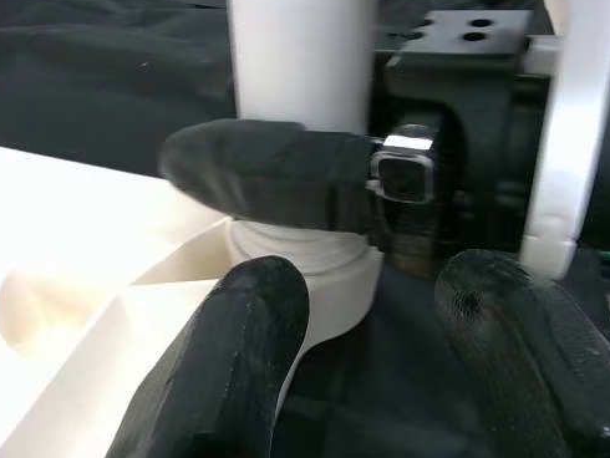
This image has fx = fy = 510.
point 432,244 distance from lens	12 centimeters.
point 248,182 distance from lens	13 centimeters.
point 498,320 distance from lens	7 centimeters.
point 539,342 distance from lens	6 centimeters.
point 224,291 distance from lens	8 centimeters.
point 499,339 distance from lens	7 centimeters.
